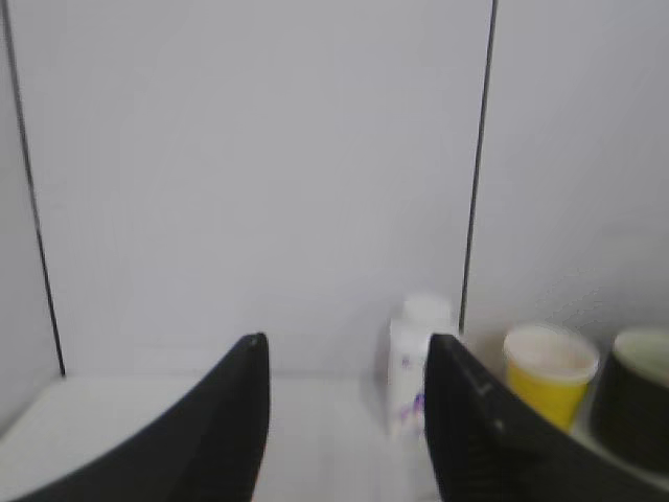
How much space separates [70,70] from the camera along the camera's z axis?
435 mm

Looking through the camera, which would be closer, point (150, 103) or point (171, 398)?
point (150, 103)

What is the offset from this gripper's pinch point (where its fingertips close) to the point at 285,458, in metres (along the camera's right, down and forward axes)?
(-0.042, 0.147, 0.299)

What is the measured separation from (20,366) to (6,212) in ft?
0.446

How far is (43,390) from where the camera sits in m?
0.488

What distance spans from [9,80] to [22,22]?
4.9cm

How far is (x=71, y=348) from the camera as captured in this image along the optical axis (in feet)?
1.679

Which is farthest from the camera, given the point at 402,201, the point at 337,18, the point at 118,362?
the point at 118,362

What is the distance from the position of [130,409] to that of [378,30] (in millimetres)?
398

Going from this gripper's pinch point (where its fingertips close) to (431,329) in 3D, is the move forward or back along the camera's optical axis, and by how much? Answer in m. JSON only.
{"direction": "forward", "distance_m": 0.294}

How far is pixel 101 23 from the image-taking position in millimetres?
424

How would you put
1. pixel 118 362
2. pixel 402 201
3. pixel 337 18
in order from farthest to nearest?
pixel 118 362 → pixel 402 201 → pixel 337 18

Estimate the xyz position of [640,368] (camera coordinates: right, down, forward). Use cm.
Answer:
(24.1, 10.7, 41.0)

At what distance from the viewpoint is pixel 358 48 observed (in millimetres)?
428

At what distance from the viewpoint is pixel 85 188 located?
465 millimetres

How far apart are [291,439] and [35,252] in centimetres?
28.3

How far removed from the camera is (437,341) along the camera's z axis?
111mm

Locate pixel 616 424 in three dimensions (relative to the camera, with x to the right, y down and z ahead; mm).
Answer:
(230, 156, 425)

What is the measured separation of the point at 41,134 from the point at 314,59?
0.806ft

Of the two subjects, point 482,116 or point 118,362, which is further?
point 118,362

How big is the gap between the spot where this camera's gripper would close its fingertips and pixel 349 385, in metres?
0.410

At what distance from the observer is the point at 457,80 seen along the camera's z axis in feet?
1.429

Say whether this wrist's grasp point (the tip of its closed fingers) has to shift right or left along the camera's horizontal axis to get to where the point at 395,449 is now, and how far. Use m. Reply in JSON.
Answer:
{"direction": "right", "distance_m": 0.048}

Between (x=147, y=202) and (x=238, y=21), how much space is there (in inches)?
6.98

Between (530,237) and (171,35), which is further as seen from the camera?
(530,237)

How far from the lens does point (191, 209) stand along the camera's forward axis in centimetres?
47.1

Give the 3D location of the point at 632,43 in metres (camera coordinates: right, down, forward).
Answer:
(0.246, -0.157, 0.428)
